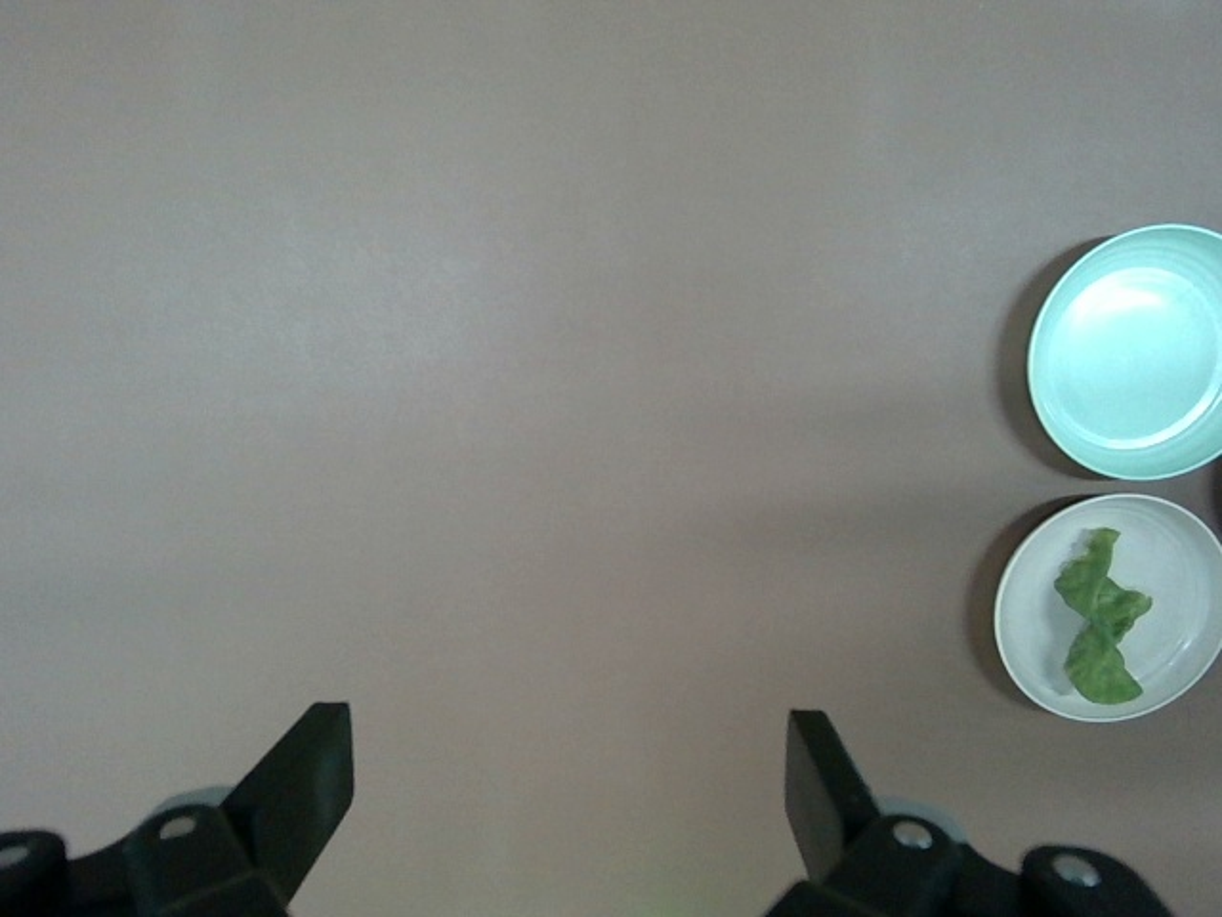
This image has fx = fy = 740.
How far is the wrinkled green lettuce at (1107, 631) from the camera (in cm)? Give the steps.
True size ≈ 14.3 cm
Edges: (1096, 530), (1116, 703)
Size in pixels = √((1116 − 1096)² + (703 − 530)²) = 174 px
Depth = focal length × true size / size in pixels = 740 × 14.3 / 174 = 60.8 cm
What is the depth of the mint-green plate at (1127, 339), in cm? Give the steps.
True size ≈ 19.2 cm
Edges: (1124, 234), (1124, 478)
Size in pixels = 478 − 234 = 244 px
Depth = focal length × true size / size in pixels = 740 × 19.2 / 244 = 58.2 cm
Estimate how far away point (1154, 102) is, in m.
0.568
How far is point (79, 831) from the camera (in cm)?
66.5
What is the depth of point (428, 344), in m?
0.596
